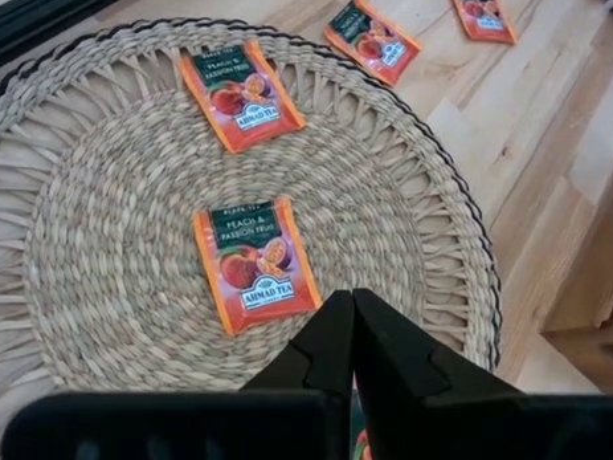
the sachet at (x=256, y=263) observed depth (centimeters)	27
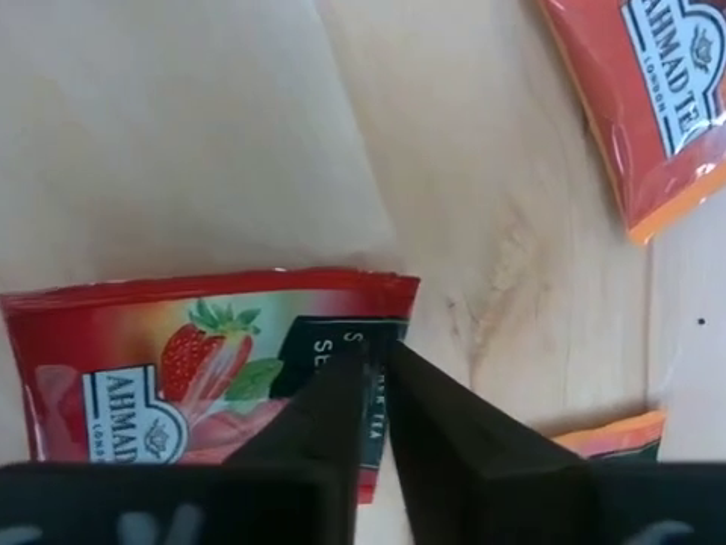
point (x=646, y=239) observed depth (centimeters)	11
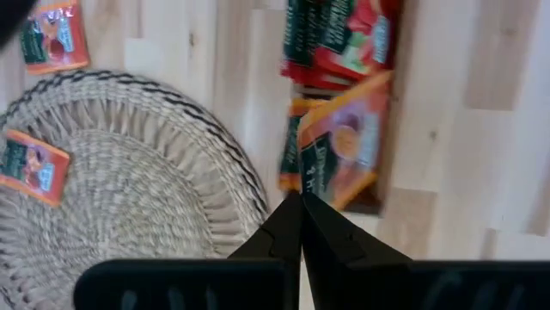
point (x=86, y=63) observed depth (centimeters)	28
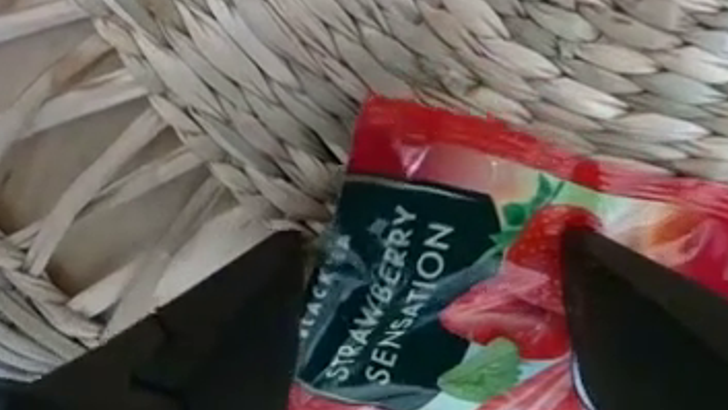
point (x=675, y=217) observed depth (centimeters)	10
